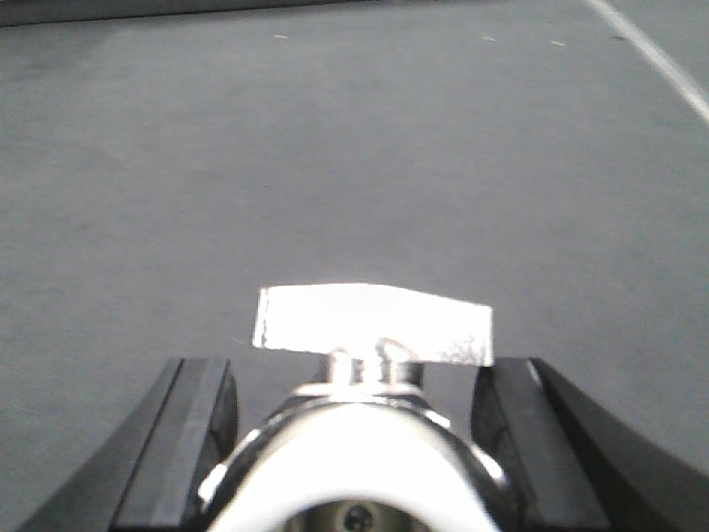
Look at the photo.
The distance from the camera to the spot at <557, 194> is 22.0 inches.
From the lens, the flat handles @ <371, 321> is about 4.4 inches away.
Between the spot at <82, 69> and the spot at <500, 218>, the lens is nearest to the spot at <500, 218>.
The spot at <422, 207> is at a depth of 21.9 inches.
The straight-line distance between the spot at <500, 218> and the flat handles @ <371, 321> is 17.7 inches.
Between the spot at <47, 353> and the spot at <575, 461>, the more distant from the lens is the spot at <47, 353>.
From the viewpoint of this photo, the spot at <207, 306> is 18.5 inches away.
